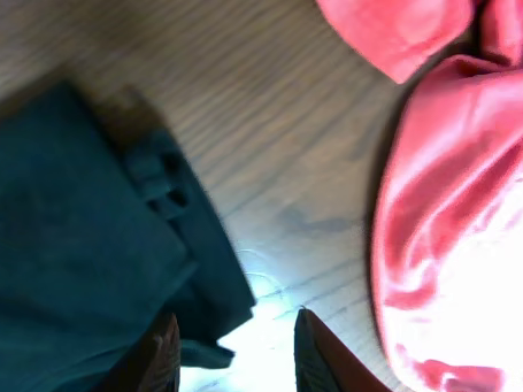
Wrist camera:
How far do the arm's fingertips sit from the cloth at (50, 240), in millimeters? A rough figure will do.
approx. 124 millimeters
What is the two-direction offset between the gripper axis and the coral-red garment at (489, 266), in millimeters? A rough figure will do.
right by 171 millimeters, down by 70 millimeters
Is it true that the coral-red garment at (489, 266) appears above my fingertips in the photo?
yes
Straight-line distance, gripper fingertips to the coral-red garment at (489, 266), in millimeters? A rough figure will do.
approx. 231 millimeters
